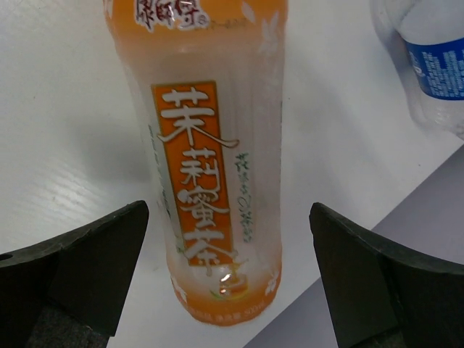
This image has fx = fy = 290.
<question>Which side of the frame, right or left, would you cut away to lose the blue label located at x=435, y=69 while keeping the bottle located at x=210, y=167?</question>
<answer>Right.</answer>
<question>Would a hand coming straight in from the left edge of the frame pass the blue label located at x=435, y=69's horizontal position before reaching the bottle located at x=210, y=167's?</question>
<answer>No.</answer>
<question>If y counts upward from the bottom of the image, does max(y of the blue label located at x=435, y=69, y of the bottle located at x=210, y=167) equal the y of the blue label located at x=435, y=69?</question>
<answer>Yes.</answer>
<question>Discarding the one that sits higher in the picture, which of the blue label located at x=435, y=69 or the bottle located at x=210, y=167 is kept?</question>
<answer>The bottle.</answer>
